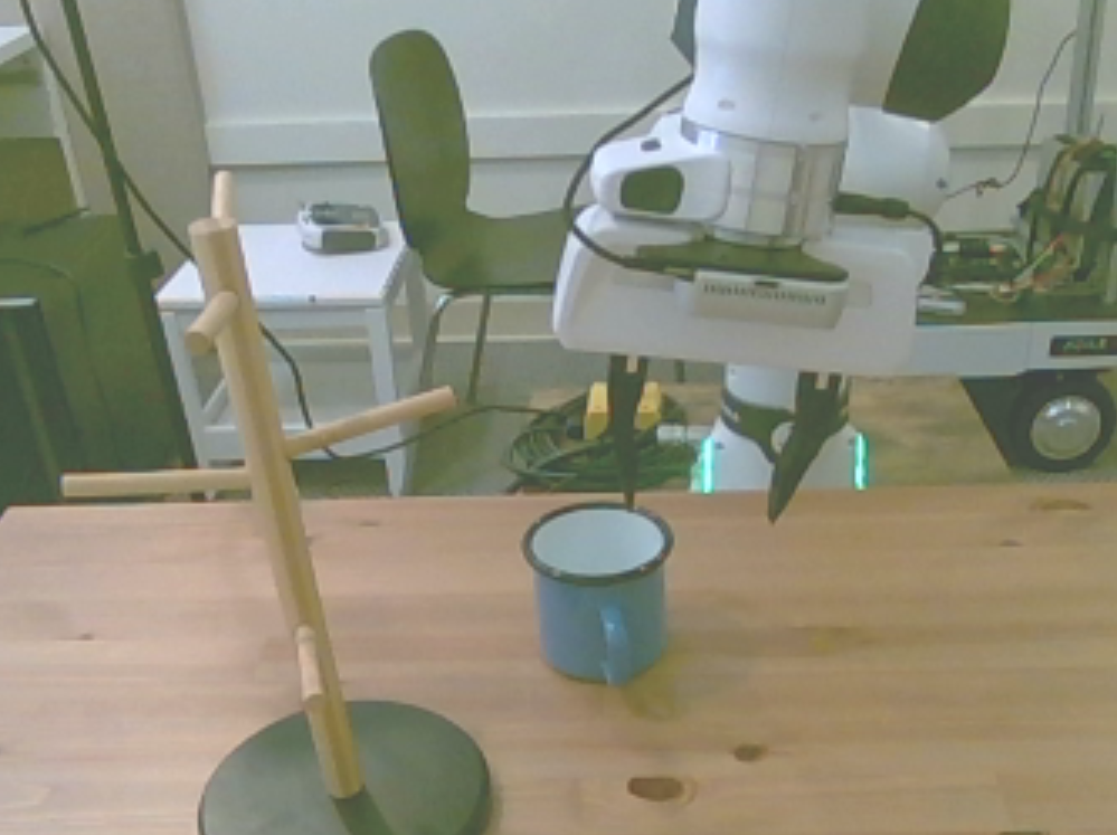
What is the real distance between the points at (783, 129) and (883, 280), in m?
0.108
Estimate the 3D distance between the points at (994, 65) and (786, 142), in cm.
15.4
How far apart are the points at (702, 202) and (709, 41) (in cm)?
7.5
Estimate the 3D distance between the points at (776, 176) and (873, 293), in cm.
9.6
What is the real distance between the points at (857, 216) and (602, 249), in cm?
13.8
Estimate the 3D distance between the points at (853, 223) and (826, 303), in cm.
4.4
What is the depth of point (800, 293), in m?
0.699
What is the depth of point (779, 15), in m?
0.603
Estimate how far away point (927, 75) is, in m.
0.690
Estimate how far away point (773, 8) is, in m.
0.603
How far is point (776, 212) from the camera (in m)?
0.649
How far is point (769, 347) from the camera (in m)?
0.711
